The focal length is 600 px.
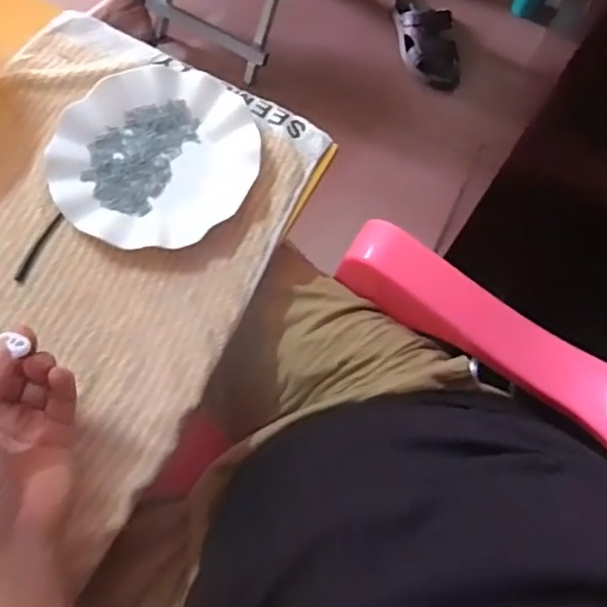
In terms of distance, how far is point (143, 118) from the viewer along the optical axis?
0.559 m

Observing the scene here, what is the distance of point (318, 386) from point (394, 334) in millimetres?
86

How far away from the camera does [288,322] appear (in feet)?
1.829

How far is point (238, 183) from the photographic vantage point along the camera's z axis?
527mm

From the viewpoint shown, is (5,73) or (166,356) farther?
(5,73)

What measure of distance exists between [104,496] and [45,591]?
0.231ft

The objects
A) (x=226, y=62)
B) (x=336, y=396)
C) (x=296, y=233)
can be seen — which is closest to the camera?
(x=336, y=396)

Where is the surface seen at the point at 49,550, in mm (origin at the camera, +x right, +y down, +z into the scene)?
(-153, 143, 409)

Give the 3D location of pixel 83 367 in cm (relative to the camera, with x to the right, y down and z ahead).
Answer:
(-17.0, 4.5, 49.3)

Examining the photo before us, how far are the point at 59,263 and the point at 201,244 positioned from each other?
0.389 ft

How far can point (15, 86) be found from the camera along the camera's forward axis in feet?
1.856

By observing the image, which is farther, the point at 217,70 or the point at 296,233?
the point at 217,70

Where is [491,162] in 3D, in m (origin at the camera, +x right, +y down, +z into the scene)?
(0.311, -0.234, 0.965)

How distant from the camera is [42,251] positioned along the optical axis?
0.518 meters

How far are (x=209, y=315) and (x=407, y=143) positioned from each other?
737 mm

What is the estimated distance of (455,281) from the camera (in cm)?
53.8

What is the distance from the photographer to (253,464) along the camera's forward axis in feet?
1.750

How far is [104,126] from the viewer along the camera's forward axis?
550 millimetres

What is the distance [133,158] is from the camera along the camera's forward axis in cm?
54.3

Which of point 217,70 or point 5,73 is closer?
point 5,73

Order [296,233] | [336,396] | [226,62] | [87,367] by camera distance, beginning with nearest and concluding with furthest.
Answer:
[87,367]
[336,396]
[296,233]
[226,62]

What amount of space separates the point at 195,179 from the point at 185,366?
16.2 cm

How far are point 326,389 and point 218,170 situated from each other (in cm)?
21.4
